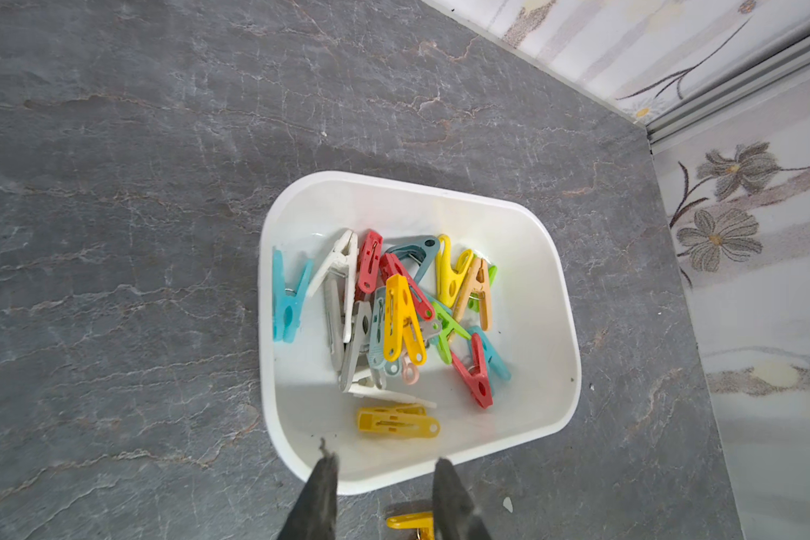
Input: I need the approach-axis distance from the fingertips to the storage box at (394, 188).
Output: 168 mm more.
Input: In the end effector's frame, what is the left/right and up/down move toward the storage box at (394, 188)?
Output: Shift 8 mm to the right and 25 mm up.
